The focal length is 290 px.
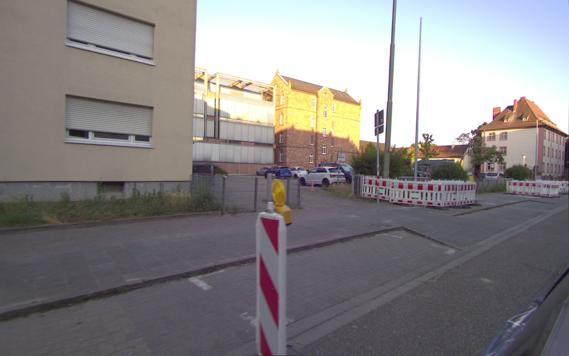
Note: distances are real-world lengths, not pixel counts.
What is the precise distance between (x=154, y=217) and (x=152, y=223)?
1.40ft

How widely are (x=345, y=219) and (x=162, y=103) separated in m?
7.36

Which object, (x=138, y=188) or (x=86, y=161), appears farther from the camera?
(x=138, y=188)

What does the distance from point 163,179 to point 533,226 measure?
12.1 meters

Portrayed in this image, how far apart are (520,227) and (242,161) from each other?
46881mm

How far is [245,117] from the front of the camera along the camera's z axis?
175 feet

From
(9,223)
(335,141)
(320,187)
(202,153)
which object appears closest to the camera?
(9,223)

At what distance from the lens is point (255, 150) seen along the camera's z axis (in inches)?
2153

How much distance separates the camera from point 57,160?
28.6ft

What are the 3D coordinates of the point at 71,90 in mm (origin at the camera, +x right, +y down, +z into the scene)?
(-6287, -2439, 8855)

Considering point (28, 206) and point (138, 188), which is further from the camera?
point (138, 188)

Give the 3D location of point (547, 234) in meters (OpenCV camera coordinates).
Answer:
(6.96, 1.50, 7.67)

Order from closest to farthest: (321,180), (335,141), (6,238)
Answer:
1. (6,238)
2. (321,180)
3. (335,141)

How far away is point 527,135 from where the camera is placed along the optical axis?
6158 centimetres

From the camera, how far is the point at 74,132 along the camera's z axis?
369 inches

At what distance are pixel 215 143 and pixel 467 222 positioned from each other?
4497 centimetres

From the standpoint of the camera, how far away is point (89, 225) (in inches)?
260

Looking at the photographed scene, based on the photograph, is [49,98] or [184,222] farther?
[49,98]

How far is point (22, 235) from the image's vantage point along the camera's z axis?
5.62m

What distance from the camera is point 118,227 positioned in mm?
6558

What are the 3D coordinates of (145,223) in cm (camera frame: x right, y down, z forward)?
(-328, 113, 715)

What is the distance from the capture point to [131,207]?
794 cm

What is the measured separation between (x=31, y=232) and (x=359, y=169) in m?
16.0
